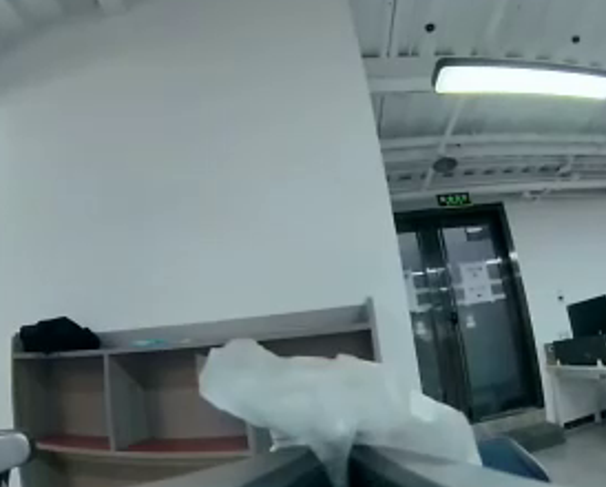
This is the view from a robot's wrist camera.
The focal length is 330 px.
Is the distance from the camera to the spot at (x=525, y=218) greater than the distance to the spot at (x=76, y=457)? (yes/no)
Yes.

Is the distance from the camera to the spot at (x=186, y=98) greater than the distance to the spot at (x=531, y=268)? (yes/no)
No.

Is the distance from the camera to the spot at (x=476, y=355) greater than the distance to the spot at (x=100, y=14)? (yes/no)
Yes.

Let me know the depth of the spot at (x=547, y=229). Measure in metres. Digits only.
3.20

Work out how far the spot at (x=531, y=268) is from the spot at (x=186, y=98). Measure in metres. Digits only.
3.58

